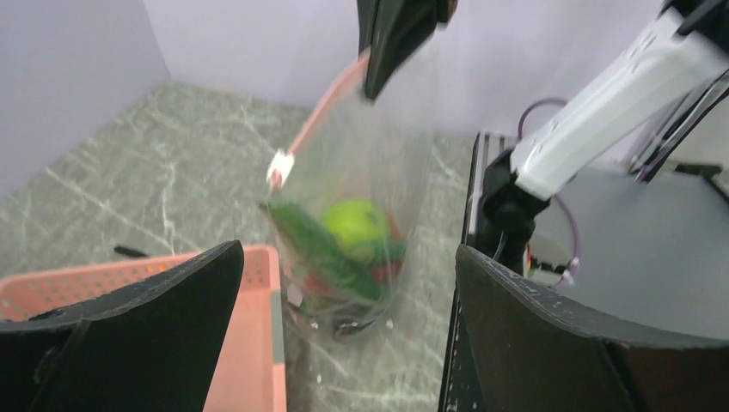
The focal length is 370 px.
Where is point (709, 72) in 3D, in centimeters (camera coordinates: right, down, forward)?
(27.9, -11.0, 29.7)

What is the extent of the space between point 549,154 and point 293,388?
0.379m

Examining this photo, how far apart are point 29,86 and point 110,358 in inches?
29.02

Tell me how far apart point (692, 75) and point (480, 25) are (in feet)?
1.232

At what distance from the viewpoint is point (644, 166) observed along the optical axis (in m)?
0.662

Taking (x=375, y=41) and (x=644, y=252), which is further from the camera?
(x=644, y=252)

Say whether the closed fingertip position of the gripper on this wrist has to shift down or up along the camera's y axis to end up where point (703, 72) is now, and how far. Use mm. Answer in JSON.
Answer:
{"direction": "up", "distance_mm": 128}

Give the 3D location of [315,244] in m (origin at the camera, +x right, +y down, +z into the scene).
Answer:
(-0.034, 0.025, 0.260)

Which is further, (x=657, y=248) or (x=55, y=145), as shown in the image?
(x=55, y=145)

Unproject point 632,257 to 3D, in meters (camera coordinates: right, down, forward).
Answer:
(0.401, 0.074, 0.547)

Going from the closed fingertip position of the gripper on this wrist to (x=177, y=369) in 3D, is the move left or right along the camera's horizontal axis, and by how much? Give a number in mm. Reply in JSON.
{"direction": "left", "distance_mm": 44}

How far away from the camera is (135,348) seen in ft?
0.263

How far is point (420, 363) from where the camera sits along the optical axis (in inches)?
17.01

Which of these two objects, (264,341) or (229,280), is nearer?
(229,280)

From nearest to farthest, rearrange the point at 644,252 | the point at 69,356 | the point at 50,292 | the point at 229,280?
the point at 69,356 → the point at 229,280 → the point at 50,292 → the point at 644,252

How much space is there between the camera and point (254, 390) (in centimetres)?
40.2

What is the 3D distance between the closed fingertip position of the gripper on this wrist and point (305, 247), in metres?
0.113

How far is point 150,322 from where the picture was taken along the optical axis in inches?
3.38

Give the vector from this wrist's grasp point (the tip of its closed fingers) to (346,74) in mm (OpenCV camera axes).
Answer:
(-4, -102, 84)

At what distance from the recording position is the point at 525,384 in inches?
3.34

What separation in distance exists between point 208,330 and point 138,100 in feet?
2.773

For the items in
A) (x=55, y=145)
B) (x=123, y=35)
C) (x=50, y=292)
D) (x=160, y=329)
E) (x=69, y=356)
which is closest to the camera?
(x=69, y=356)

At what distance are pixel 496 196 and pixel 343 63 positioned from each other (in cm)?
43.4

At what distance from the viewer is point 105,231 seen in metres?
0.546

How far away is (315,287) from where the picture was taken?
30.9 cm

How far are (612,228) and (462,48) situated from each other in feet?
1.280

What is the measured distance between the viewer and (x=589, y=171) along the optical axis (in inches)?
26.91
